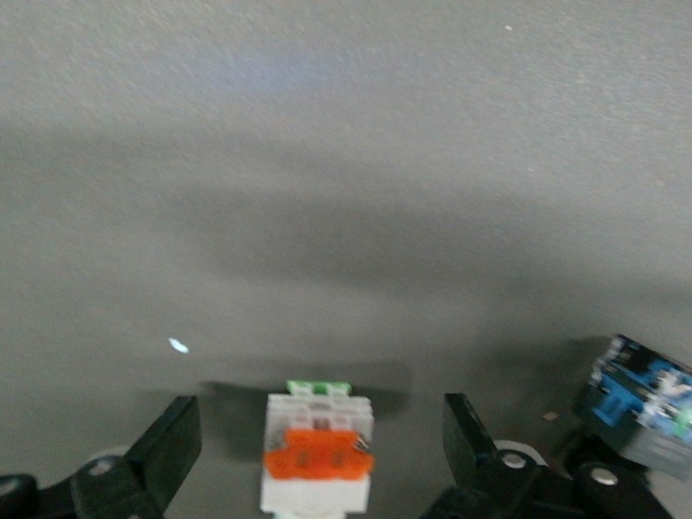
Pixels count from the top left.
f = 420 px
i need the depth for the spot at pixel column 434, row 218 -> approximately 0.146 m
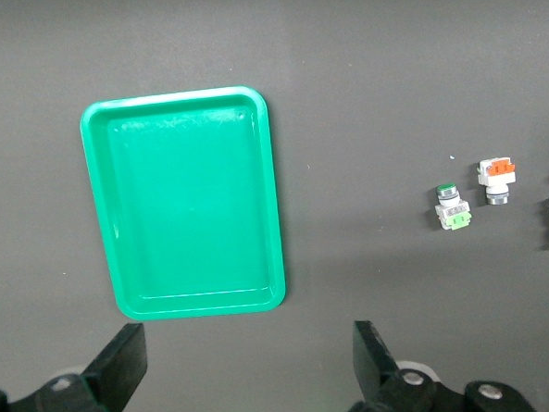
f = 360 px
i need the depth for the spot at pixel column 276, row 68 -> approximately 0.503 m
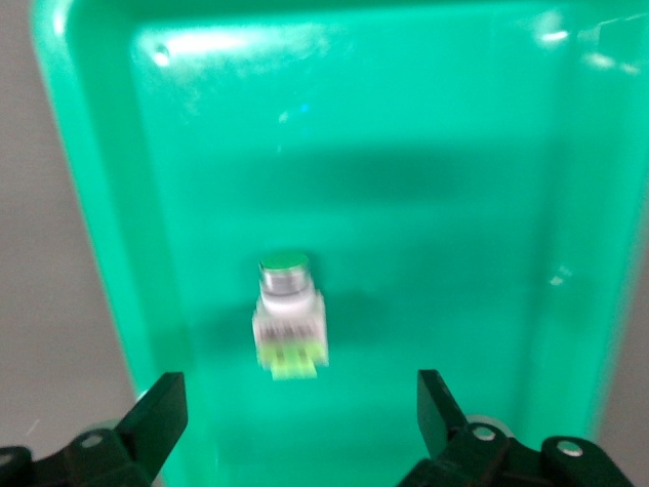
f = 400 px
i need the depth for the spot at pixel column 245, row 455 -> approximately 0.272 m
